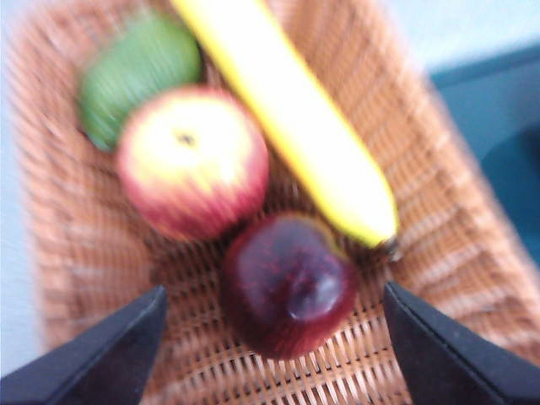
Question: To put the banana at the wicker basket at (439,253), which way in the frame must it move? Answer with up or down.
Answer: down

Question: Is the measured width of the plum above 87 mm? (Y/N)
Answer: N

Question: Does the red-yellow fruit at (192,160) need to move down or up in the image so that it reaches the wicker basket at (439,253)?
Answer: down

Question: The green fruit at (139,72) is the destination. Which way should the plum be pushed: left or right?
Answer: left

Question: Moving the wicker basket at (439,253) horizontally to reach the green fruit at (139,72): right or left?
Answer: left

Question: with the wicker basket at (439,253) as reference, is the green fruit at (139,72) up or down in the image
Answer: up

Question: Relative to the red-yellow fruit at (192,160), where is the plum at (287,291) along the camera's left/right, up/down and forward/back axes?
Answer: right: 40 mm; down: 52 mm; back: 13 mm

